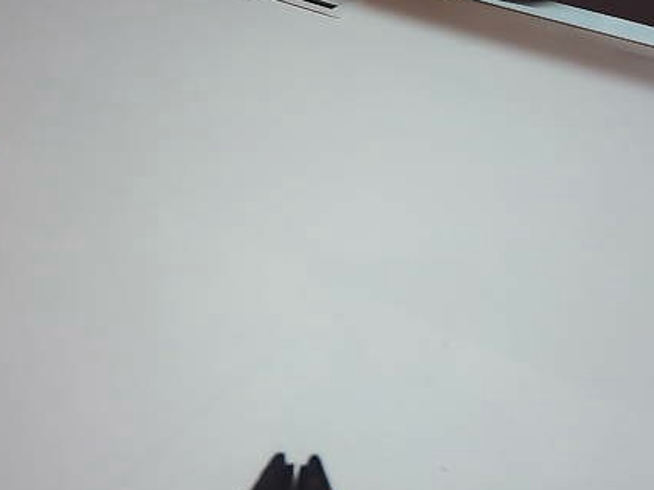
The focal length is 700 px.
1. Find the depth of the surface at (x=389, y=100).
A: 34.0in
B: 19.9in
B
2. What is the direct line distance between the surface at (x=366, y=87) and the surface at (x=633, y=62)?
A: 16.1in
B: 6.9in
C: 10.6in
C
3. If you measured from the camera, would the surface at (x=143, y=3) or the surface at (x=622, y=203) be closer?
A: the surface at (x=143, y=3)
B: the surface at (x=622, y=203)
B
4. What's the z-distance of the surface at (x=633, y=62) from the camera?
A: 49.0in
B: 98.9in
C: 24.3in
C
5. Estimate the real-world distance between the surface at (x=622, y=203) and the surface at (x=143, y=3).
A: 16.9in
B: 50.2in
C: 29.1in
A
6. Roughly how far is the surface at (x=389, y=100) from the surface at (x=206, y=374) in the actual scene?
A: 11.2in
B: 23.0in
A
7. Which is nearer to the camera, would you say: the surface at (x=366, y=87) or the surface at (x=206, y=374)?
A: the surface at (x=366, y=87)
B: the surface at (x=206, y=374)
B
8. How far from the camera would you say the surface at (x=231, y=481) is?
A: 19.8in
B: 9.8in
B
